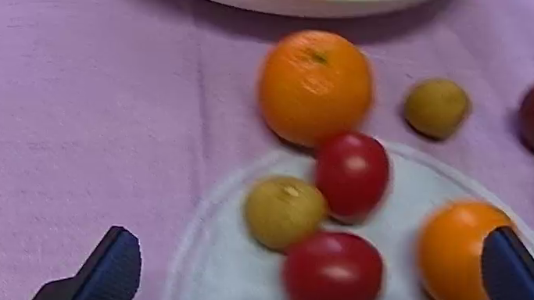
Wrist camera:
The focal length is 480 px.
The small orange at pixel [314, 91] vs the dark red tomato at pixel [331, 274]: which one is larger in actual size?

The small orange.

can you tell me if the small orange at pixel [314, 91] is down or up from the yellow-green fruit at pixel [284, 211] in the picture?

Up.

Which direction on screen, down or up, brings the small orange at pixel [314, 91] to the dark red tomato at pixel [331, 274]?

Down.

